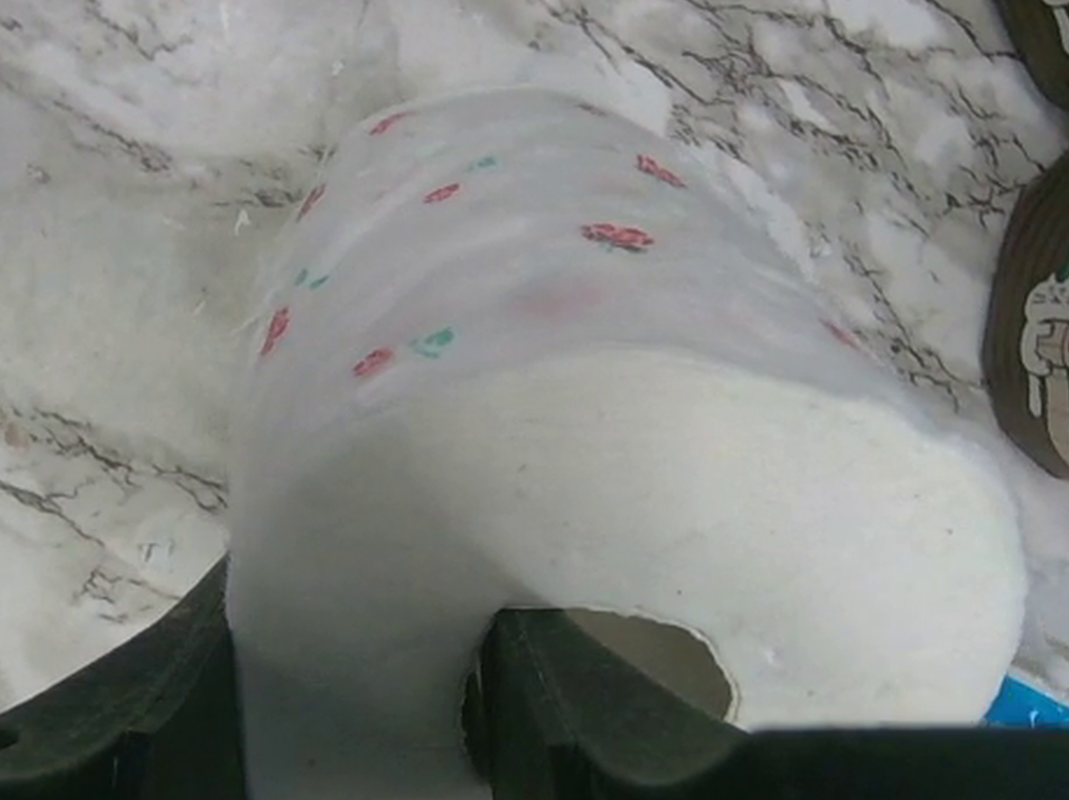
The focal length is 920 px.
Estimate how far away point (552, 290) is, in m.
0.098
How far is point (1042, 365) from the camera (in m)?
0.253
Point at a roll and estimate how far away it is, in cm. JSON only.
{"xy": [542, 383], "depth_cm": 8.9}
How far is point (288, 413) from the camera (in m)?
0.106
